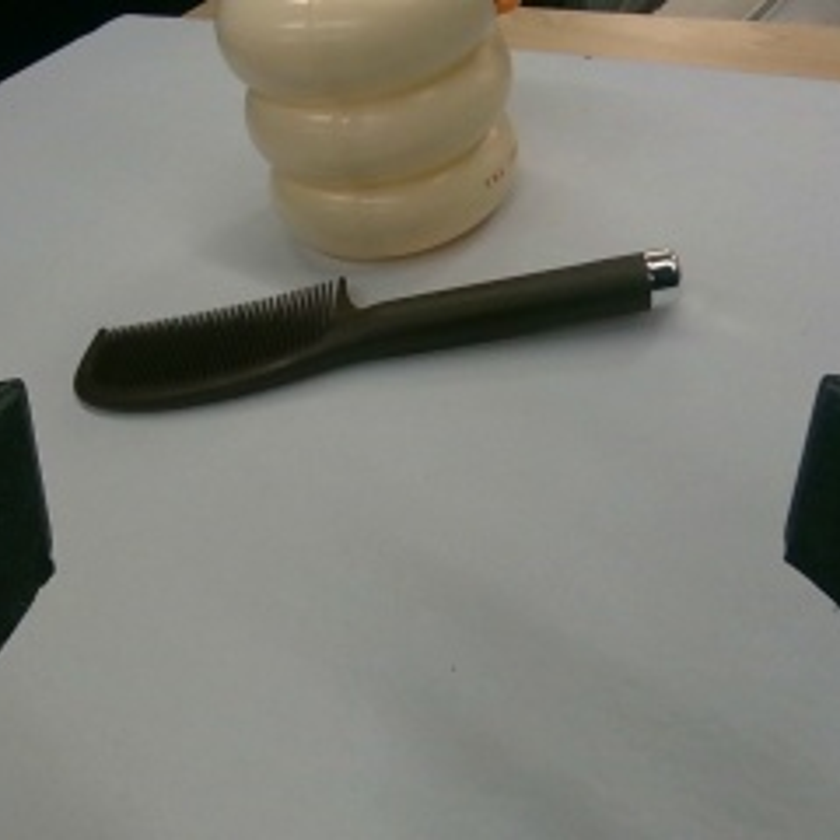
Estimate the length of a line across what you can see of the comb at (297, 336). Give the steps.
Actual size ~ 21.5 cm
Endpoints: (74, 384), (676, 256)
Size in the image = sqrt((676 - 74)**2 + (384 - 256)**2) = 615 px
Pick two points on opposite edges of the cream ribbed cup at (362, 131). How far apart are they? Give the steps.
Actual size ~ 9.9 cm
Endpoints: (250, 131), (512, 131)
Size in the image = 512 - 250 = 262 px
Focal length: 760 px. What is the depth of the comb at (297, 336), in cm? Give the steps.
Depth = focal length * actual size / size in the image = 760 * 21.5 / 615 = 26.6 cm
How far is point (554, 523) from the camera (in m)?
0.203
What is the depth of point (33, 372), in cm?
30.1
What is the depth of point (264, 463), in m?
0.241
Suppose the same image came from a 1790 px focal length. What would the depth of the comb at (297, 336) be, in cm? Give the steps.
Depth = focal length * actual size / size in the image = 1790 * 21.5 / 615 = 62.6 cm
